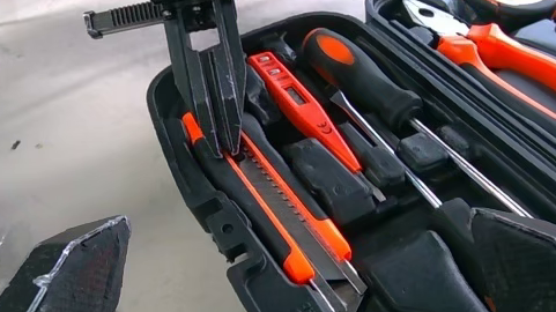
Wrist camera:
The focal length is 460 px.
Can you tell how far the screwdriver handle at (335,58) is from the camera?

Roughly 234 mm.

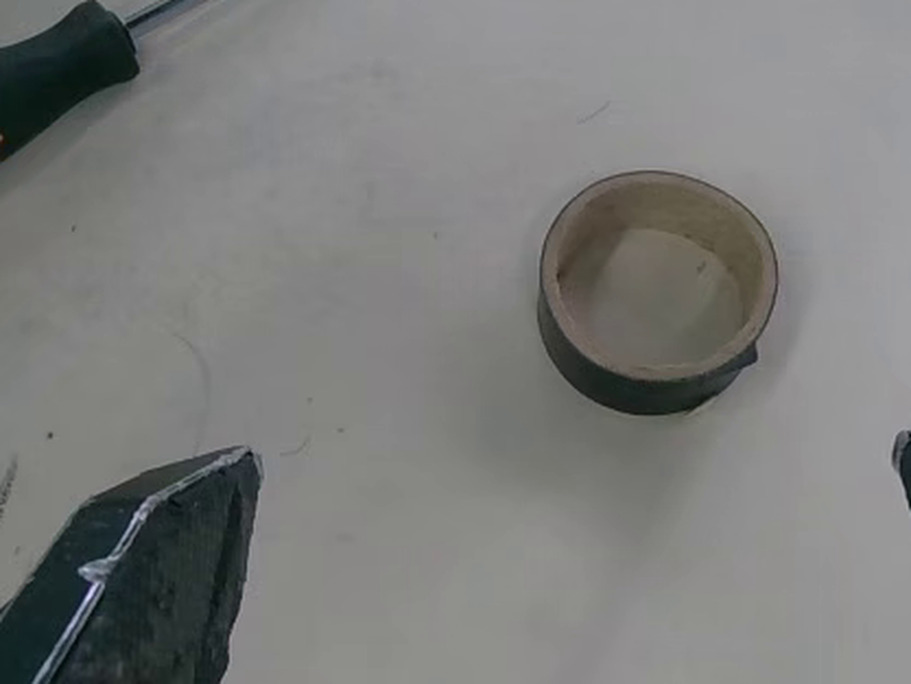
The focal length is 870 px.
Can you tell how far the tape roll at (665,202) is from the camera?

Roughly 186 mm.

